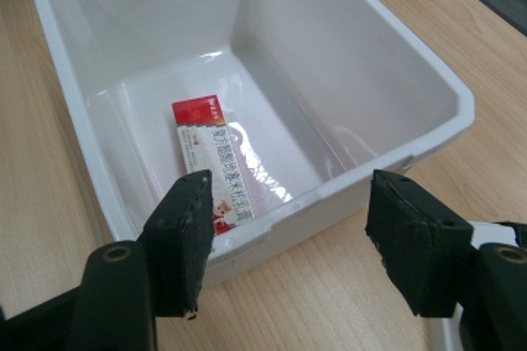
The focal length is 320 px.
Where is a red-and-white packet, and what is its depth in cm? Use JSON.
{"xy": [199, 116], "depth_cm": 26.9}
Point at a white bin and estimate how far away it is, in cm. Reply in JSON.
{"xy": [346, 103], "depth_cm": 25.5}
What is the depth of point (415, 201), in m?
0.080
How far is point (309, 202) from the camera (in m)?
0.129
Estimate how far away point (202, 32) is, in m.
0.315
